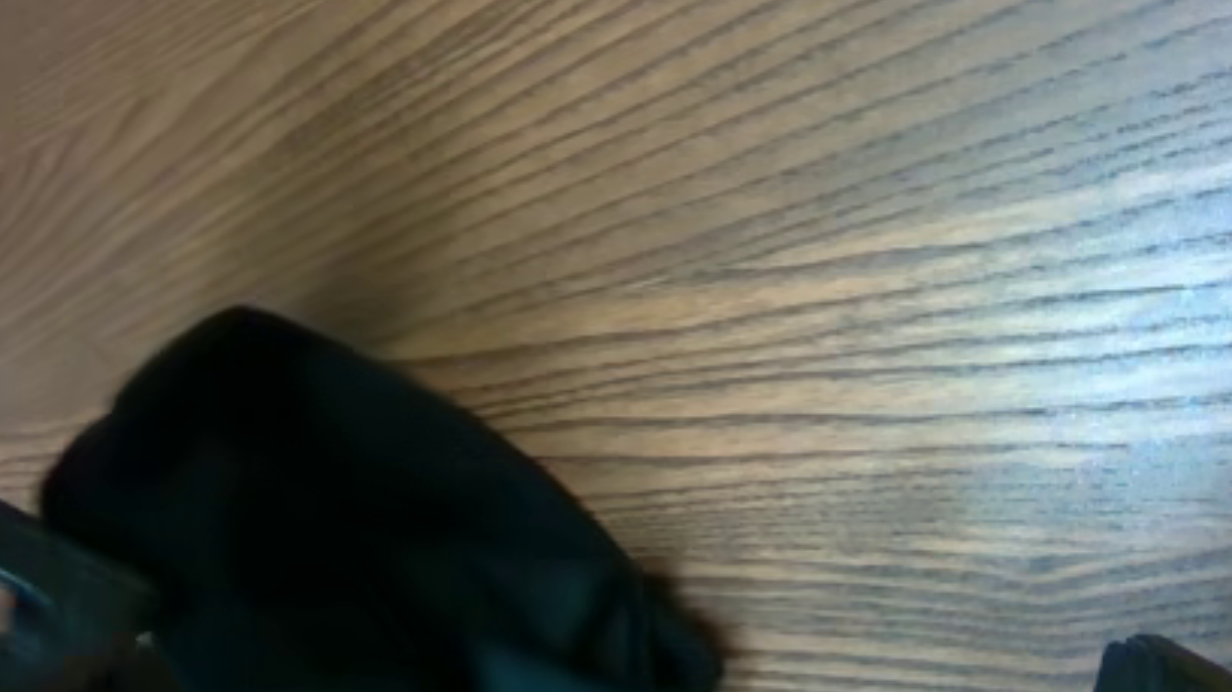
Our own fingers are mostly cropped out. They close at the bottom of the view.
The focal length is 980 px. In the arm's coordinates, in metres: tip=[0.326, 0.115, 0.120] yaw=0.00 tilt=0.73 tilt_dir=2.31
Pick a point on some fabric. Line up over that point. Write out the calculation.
Fabric: pixel (445, 672)
Where the gripper would land: (956, 537)
Error right in the image: about -0.132 m
Error up in the image: about -0.044 m
Image right, in the arm's axes = (cos(yaw), sin(yaw)) = (cos(0.00), sin(0.00)) = (1.000, 0.000)
Image up, in the arm's axes = (-sin(yaw), cos(yaw)) = (0.000, 1.000)
Move = error right * image right + error up * image up = -0.132 * (1.000, 0.000) + (-0.044) * (0.000, 1.000) = (-0.132, -0.044) m
New position = tip + move = (0.326, 0.115) + (-0.132, -0.044) = (0.194, 0.071) m
Length of the move = sqrt((-0.132)^2 + (-0.044)^2) = 0.139 m
Already lined up (within 0.02 m)? 0.139 >= 0.02, so no
